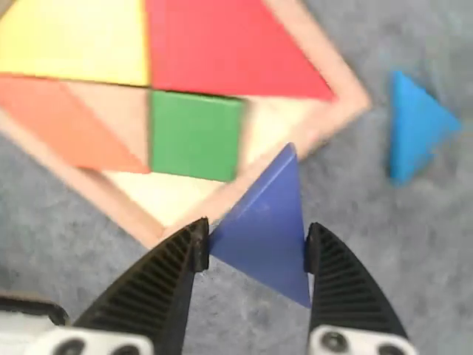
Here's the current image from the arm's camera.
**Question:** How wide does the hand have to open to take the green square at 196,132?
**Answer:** 3.7 cm

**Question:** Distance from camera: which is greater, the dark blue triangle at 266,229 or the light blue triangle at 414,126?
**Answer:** The light blue triangle

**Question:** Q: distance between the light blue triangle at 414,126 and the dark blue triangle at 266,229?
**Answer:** 7.7 cm

